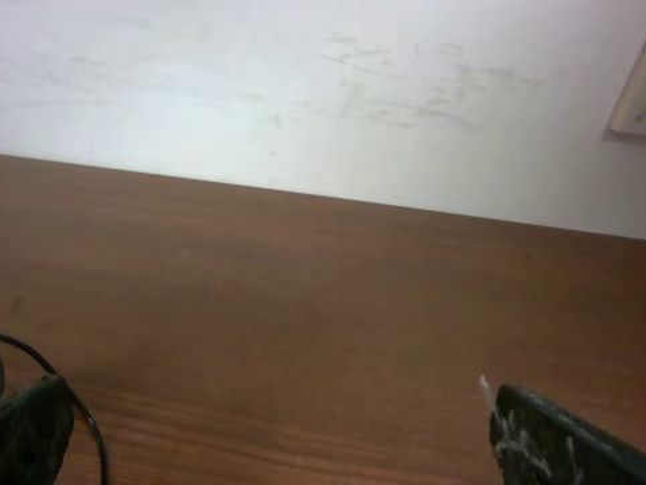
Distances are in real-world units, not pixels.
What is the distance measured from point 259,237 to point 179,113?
0.23 metres

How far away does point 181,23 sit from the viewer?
533 mm

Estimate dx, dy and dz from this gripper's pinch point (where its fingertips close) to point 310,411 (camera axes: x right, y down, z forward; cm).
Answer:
(-0.1, 8.2, 20.8)

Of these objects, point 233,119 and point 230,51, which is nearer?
point 230,51

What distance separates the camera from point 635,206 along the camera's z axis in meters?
0.63

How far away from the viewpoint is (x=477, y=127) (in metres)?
0.59

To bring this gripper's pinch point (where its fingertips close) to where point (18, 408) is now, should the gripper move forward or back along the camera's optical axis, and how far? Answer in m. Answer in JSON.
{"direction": "back", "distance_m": 0.022}

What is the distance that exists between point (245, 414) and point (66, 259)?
0.841ft

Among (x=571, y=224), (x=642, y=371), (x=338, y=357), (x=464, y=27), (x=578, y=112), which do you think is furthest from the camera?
(x=571, y=224)

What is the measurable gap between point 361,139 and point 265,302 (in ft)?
0.97

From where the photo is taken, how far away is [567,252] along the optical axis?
58.3 cm

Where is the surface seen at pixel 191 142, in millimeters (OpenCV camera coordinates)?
(-186, -142, 604)

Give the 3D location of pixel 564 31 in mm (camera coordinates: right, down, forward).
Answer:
(281, -246, 531)

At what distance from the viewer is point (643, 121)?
0.57m

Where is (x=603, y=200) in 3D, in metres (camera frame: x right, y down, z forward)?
(0.382, -0.058, 0.628)

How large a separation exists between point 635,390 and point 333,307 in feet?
0.83

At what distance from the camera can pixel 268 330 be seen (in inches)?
14.50

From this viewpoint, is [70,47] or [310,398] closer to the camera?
[310,398]

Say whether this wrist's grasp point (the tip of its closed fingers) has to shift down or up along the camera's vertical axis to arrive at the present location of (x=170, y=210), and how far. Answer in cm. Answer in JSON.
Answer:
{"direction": "up", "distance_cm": 7.4}

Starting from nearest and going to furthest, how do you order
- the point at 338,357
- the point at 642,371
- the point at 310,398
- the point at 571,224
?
1. the point at 310,398
2. the point at 338,357
3. the point at 642,371
4. the point at 571,224

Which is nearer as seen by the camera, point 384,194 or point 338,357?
point 338,357

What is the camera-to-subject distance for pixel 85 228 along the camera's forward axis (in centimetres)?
46.9

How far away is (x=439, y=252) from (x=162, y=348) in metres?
0.34

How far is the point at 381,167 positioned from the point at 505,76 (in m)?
0.19

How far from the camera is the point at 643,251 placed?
0.62 m

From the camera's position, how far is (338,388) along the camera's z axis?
0.33 metres

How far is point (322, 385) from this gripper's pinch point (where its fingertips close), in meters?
0.24
